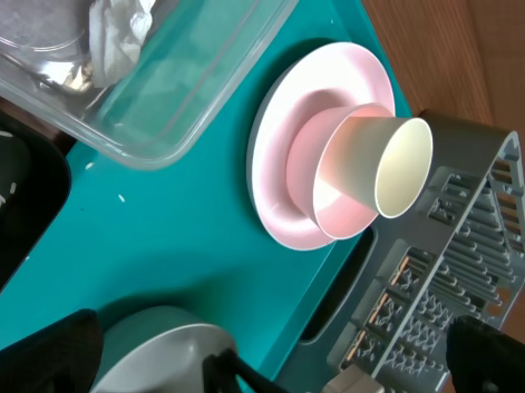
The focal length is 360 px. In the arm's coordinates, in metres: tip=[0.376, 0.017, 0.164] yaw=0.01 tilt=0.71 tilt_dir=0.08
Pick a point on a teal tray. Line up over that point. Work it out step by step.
Teal tray: at (175, 246)
Spot straight below the gripper: (87, 168)
Error right in the image ≈ 0.049 m
Error up in the image ≈ -0.073 m
Image right, in the arm's axes = (cos(yaw), sin(yaw)) = (cos(0.01), sin(0.01)) = (1.000, 0.010)
Image up, in the arm's axes = (-sin(yaw), cos(yaw)) = (-0.010, 1.000)
Move = error right × image right + error up × image up = 0.049 × (1.000, 0.010) + (-0.073) × (-0.010, 1.000) = (0.050, -0.073) m
Target = tip + move = (0.376, 0.017) + (0.050, -0.073) = (0.426, -0.056) m
Distance to move = √(0.050² + (-0.073)²) = 0.088 m
Lined up to begin with (within 0.02 m)? 0.088 ≥ 0.02, so no
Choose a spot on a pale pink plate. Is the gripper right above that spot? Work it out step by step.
Pale pink plate: at (338, 78)
Spot straight below the gripper: (87, 168)
Error right in the image ≈ 0.203 m
Error up in the image ≈ 0.041 m
Image right, in the arm's axes = (cos(yaw), sin(yaw)) = (cos(0.01), sin(0.01)) = (1.000, 0.010)
Image up, in the arm's axes = (-sin(yaw), cos(yaw)) = (-0.010, 1.000)
Move = error right × image right + error up × image up = 0.203 × (1.000, 0.010) + 0.041 × (-0.010, 1.000) = (0.203, 0.043) m
Target = tip + move = (0.376, 0.017) + (0.203, 0.043) = (0.579, 0.060) m
Distance to move = √(0.203² + 0.043²) = 0.208 m
Lined up (within 0.02 m)? 0.208 ≥ 0.02, so no
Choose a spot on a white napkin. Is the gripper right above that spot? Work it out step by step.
White napkin: at (120, 17)
Spot straight below the gripper: (87, 168)
Error right in the image ≈ 0.019 m
Error up in the image ≈ 0.080 m
Image right, in the arm's axes = (cos(yaw), sin(yaw)) = (cos(0.01), sin(0.01)) = (1.000, 0.010)
Image up, in the arm's axes = (-sin(yaw), cos(yaw)) = (-0.010, 1.000)
Move = error right × image right + error up × image up = 0.019 × (1.000, 0.010) + 0.080 × (-0.010, 1.000) = (0.018, 0.080) m
Target = tip + move = (0.376, 0.017) + (0.018, 0.080) = (0.394, 0.097) m
Distance to move = √(0.018² + 0.080²) = 0.082 m
Lined up (within 0.02 m)? 0.082 ≥ 0.02, so no
